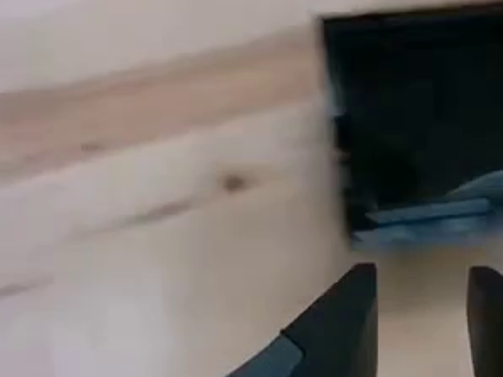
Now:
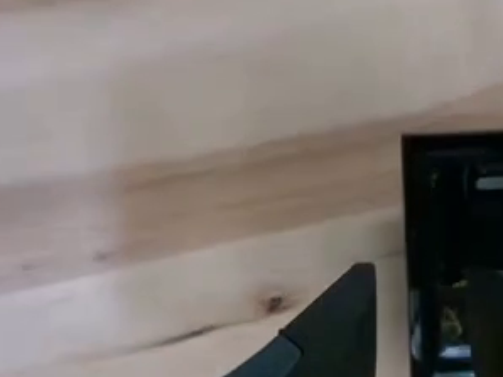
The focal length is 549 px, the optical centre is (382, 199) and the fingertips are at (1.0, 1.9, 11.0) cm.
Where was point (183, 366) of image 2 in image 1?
[165, 240]
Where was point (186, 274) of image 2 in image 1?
[159, 160]
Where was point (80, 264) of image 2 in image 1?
[73, 155]
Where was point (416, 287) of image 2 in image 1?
[346, 164]
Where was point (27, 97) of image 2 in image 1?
[34, 23]
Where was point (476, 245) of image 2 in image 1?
[390, 118]
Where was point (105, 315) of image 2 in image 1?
[94, 198]
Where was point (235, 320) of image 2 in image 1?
[201, 198]
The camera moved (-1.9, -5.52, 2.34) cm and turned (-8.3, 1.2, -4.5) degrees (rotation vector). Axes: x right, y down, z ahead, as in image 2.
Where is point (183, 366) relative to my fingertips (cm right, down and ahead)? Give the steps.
Same point in image 1: (165, 240)
Lens distortion: small
Without the rotation = (165, 240) rotated by (8.3, -1.2, 4.5) degrees = (152, 143)
Shift in y = 143 - 366 = -223 px
Pixels from centre = 143 - 199 = -56 px
Depth = (focal length · move down - pixels from centre · move ahead) / shift = (549 · (-5.52) - (-56) · 2.34) / (-223) = (-3030.48 - (-131.04)) / (-223) = -2899.44 / (-223) = 13.0 cm
Right of the camera = (x - centre x) · depth / focal length = (183 - 382) · 13.0 / 549 = -4.7 cm
Down from the camera = (y - centre y) · depth / focal length = (366 - 199) · 13.0 / 549 = 4.0 cm
Offset = (right, down, depth) - fingertips = (-4.7, 4.0, 13.0) - (1.0, 1.9, 11.0) = (-5.7, 2.1, 2.0) cm
Between the fingers? no
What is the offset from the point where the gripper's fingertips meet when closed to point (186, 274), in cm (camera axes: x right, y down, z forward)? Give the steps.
Same point in image 1: (159, 160)
Lens distortion: small
Without the rotation = (159, 160) rotated by (8.3, -1.2, 4.5) degrees = (147, 59)
Shift in y = 59 - 274 = -215 px
Pixels from centre = 59 - 199 = -140 px
Depth = (focal length · move down - pixels from centre · move ahead) / shift = (549 · (-5.52) - (-140) · 2.34) / (-215) = (-3030.48 - (-327.6)) / (-215) = -2702.88 / (-215) = 12.6 cm
Right of the camera = (x - centre x) · depth / focal length = (186 - 382) · 12.6 / 549 = -4.5 cm
Down from the camera = (y - centre y) · depth / focal length = (274 - 199) · 12.6 / 549 = 1.7 cm
Offset = (right, down, depth) - fingertips = (-4.5, 1.7, 12.6) - (1.0, 1.9, 11.0) = (-5.5, -0.2, 1.6) cm
Between the fingers? no
